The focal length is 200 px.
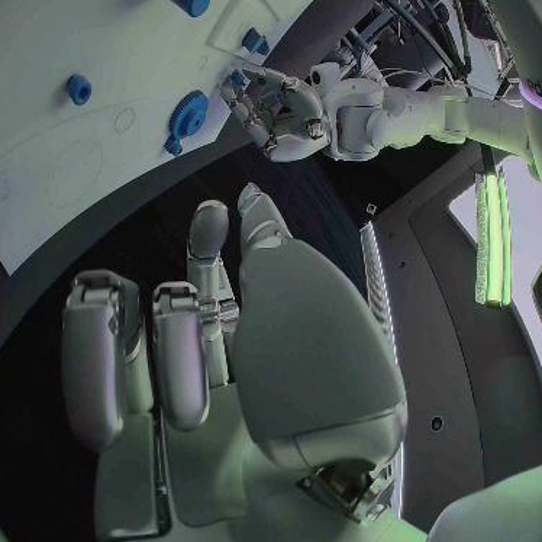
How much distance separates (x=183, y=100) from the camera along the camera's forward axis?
0.183 metres

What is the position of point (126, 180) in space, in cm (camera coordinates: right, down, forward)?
(-18.4, -9.3, 19.7)

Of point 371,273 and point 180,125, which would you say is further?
point 371,273

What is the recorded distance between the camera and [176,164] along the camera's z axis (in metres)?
0.315

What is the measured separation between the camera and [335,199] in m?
2.385

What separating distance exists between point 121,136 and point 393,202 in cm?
333.3

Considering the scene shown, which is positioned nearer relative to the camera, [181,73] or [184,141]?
[181,73]

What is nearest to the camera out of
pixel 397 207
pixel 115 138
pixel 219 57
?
pixel 115 138

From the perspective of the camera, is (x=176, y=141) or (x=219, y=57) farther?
(x=176, y=141)

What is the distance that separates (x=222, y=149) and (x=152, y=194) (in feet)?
0.868

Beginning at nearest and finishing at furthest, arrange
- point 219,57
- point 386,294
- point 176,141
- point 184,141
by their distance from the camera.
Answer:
point 219,57 < point 176,141 < point 184,141 < point 386,294

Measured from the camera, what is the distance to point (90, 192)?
14.5cm

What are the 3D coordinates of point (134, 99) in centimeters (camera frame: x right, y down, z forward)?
(-12.0, -12.3, 12.1)

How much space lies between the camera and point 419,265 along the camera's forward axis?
188.9 cm

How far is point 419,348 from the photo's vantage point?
1496mm

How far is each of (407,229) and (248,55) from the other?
276.3 centimetres

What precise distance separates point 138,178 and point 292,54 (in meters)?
0.391

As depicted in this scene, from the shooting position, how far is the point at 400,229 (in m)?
2.332

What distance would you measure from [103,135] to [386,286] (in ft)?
8.302

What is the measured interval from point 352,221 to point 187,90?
115.07 inches

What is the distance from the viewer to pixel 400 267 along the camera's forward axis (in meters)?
2.079

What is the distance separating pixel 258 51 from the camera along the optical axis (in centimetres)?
20.2

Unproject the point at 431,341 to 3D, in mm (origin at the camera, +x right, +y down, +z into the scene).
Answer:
(1468, 517, 1407)
